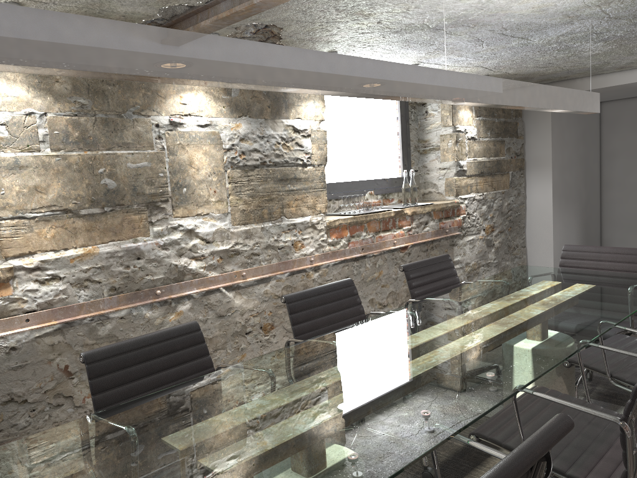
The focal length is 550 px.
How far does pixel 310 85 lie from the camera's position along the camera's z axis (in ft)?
5.20

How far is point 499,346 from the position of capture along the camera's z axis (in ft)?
6.71

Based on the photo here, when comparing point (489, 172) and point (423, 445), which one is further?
point (489, 172)

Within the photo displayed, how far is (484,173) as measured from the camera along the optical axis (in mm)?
5252

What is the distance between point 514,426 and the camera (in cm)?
193

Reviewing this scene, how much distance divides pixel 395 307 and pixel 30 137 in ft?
9.35

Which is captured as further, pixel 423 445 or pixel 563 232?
pixel 563 232

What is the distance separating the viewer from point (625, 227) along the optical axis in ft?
21.3

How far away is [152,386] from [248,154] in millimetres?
1694

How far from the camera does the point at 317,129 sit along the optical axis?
3698mm

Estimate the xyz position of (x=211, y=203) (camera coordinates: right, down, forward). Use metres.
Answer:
(-0.61, -0.20, 3.16)

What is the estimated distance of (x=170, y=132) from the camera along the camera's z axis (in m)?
2.96

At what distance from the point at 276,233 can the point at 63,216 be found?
1.30 m

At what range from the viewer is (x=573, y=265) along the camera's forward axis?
11.3 ft

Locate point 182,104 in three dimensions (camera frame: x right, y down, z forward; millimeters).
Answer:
(-740, -730, 3003)

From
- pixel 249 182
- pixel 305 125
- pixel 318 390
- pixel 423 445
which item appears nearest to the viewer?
pixel 423 445

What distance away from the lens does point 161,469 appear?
1319 millimetres

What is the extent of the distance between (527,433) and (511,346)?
31 centimetres

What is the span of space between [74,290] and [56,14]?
180 centimetres

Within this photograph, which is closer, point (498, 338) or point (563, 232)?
point (498, 338)

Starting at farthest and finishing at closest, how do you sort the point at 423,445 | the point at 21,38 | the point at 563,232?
1. the point at 563,232
2. the point at 423,445
3. the point at 21,38

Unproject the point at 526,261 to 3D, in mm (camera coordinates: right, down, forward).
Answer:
(2235, 237, 5924)

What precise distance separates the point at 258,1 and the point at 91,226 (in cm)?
134
